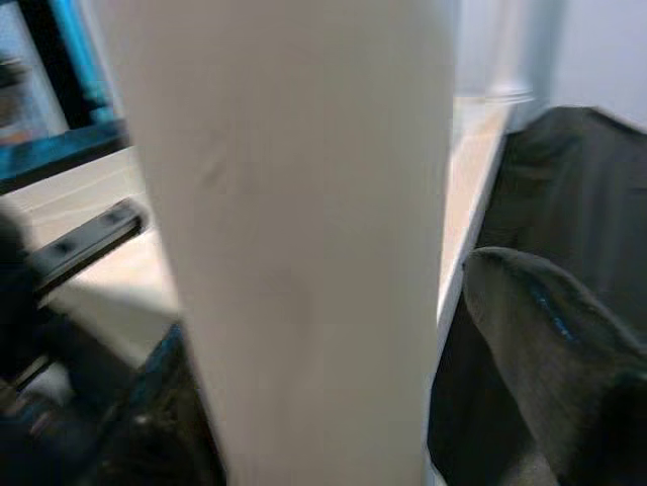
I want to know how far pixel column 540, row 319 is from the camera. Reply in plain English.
Pixel column 540, row 319 is at a depth of 6.8 cm.
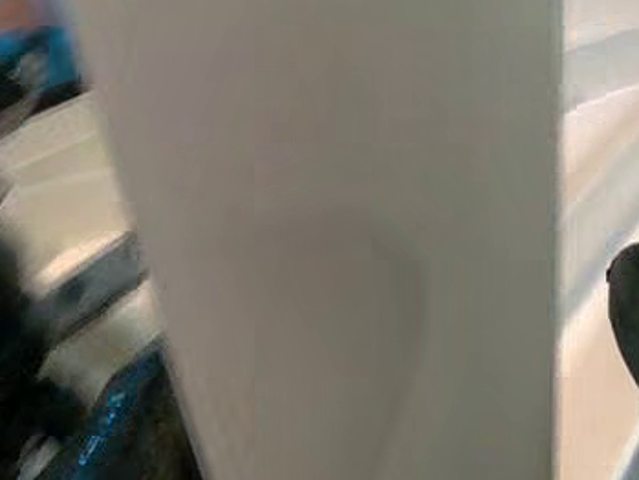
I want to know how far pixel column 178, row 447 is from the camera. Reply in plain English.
Pixel column 178, row 447 is at a depth of 6.6 cm.
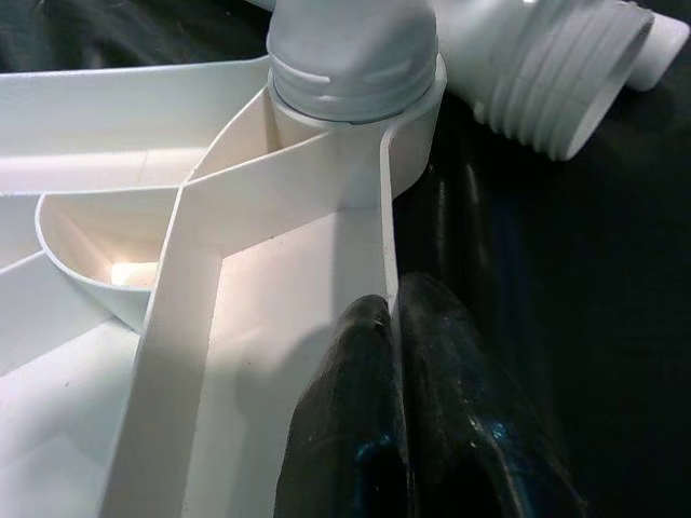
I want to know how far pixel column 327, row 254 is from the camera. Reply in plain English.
Pixel column 327, row 254 is at a depth of 14.5 cm.
